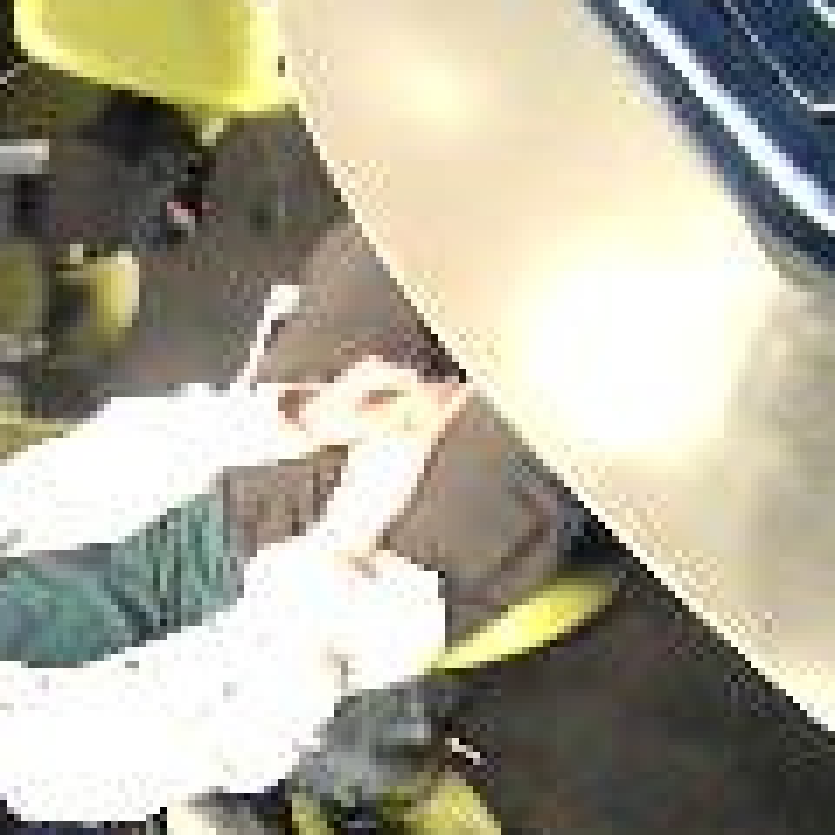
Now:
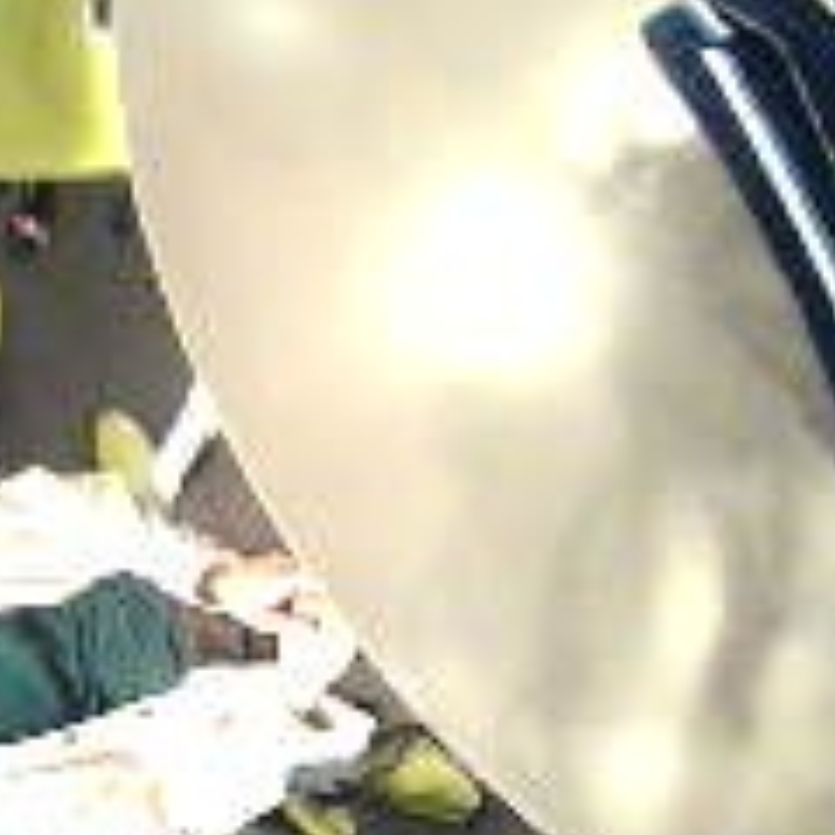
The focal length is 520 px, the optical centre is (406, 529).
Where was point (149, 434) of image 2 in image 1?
hidden
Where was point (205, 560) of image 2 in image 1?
[262, 413]
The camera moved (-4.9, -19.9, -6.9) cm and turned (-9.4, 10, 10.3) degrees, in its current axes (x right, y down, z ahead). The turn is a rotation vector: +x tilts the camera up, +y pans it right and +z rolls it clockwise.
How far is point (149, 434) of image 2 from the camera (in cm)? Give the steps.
Same point in image 1: hidden, so can't triangulate
Estimated depth: about 156.8 cm
